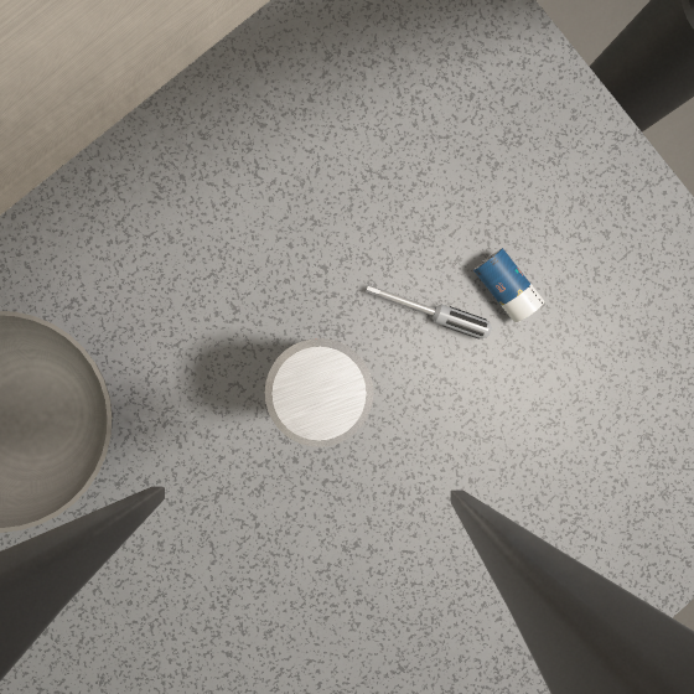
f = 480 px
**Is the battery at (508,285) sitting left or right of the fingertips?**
right

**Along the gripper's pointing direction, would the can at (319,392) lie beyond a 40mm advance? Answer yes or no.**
yes

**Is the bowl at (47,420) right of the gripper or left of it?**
left

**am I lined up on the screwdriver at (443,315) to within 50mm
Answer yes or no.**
no

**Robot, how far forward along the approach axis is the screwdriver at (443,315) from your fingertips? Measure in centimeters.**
21.6cm

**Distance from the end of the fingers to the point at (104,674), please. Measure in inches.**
13.4in

